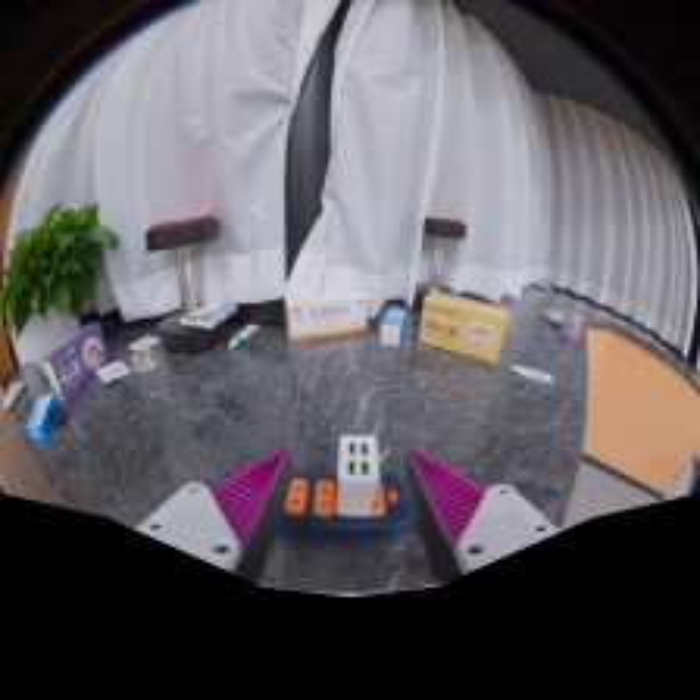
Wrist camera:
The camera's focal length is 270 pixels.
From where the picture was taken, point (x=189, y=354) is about 19.1 inches away.
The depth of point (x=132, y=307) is 20.6 inches.
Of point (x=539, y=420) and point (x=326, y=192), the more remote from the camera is point (x=326, y=192).
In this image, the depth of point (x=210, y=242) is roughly 20.3 inches.
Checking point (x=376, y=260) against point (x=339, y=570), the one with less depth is point (x=339, y=570).
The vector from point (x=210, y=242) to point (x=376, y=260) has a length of 14.7 inches.
